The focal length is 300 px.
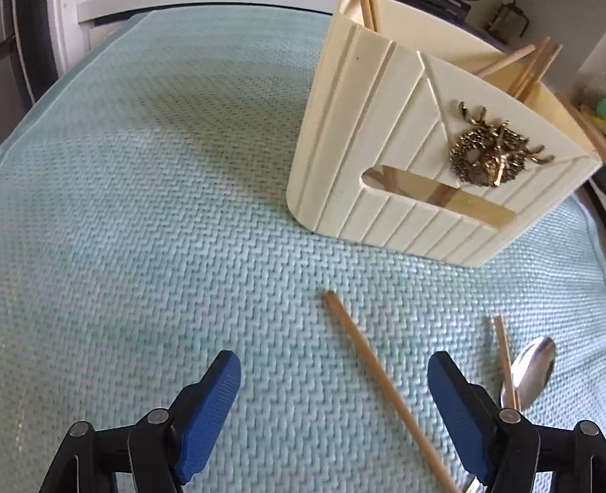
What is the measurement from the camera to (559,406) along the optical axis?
14.9cm

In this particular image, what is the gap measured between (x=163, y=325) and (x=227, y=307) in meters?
0.037

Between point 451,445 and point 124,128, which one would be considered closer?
point 451,445

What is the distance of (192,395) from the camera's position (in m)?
0.082

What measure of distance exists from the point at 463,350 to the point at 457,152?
12.2 centimetres

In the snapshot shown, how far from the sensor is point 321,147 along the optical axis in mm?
139

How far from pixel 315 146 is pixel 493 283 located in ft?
0.552

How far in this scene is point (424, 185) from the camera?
0.143m

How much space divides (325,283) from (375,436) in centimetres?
9.1

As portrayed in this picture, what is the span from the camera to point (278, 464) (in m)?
0.117

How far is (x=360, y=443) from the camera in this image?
5.01 inches

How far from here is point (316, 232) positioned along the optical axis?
19.0 centimetres

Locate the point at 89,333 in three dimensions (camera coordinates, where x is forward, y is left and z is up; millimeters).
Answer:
(133, 122, -44)

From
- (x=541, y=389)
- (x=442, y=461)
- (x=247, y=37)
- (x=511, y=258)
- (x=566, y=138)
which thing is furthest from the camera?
(x=247, y=37)

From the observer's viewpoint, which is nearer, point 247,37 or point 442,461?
point 442,461

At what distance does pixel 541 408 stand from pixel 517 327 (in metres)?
0.069

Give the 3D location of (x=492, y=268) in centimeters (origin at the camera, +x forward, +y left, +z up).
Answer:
(20.4, -14.9, -1.4)

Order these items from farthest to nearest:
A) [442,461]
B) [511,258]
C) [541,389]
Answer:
[511,258] > [541,389] > [442,461]

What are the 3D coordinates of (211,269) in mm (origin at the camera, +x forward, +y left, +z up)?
(166, 52, -12)

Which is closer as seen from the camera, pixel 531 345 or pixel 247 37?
pixel 531 345

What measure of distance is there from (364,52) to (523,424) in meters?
0.132

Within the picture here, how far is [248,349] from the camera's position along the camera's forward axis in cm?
14.7

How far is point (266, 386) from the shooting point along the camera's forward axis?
13.8 centimetres
